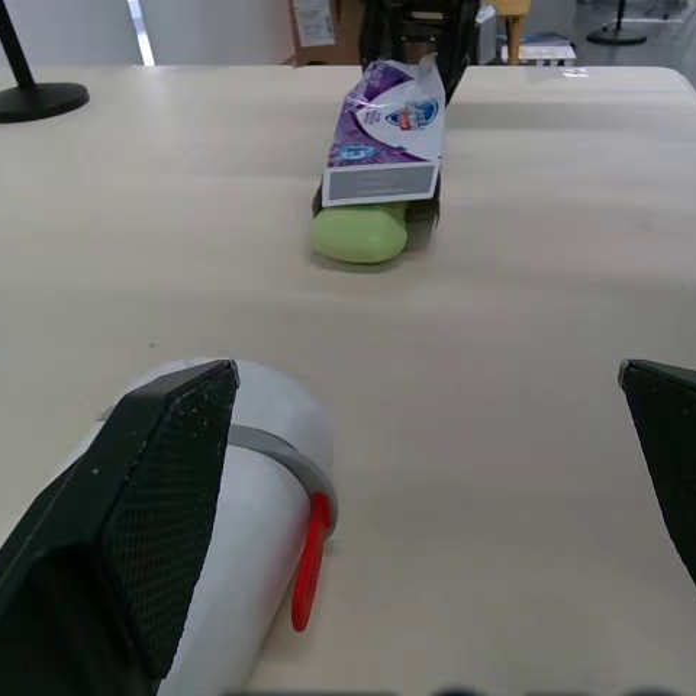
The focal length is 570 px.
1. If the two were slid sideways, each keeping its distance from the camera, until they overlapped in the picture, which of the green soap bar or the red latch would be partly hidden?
The green soap bar.
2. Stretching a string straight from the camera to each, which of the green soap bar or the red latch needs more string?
The green soap bar.
